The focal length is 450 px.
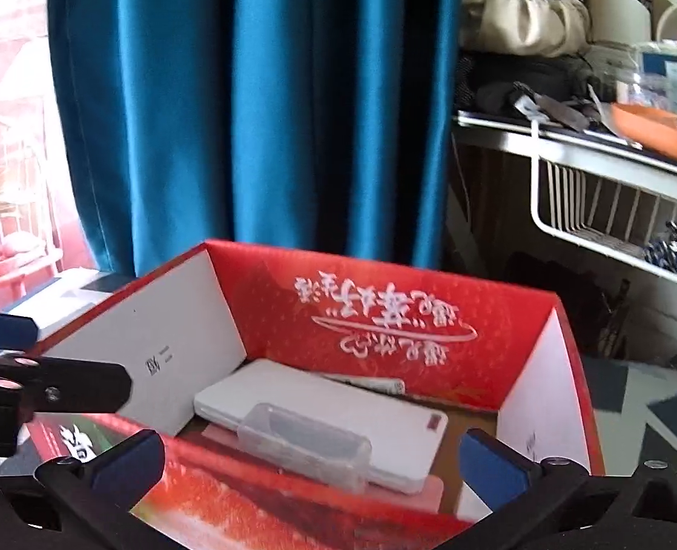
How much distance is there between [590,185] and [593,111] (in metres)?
0.129

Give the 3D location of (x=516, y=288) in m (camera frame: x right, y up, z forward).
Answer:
(0.131, -0.008, 0.317)

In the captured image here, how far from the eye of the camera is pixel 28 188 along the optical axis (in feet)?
2.527

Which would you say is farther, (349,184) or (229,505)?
(349,184)

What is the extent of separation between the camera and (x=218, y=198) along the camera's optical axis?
1.726ft

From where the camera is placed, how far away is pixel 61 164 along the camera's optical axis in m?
0.813

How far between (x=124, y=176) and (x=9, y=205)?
43.2 cm

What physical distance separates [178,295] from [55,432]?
0.540ft

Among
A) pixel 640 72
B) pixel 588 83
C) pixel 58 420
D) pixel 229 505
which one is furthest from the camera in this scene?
pixel 588 83

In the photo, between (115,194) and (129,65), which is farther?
(115,194)

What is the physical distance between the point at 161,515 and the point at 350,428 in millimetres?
162

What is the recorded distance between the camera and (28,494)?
0.064 metres

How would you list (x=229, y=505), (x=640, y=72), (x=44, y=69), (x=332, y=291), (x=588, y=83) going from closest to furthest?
(x=229, y=505) → (x=332, y=291) → (x=640, y=72) → (x=588, y=83) → (x=44, y=69)

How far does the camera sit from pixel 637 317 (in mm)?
834

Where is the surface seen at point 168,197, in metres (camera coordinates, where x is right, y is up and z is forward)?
(-0.205, 0.098, 0.521)

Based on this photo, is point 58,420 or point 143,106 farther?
point 143,106

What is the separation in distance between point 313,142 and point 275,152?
42 millimetres

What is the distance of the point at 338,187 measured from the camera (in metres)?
0.522

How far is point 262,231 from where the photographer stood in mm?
532

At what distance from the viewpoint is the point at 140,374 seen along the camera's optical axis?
289 millimetres

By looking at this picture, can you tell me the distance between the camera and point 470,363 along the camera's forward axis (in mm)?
344

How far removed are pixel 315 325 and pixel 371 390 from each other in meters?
0.074

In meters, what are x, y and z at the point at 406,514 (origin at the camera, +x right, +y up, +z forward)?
(0.024, -0.079, 0.136)
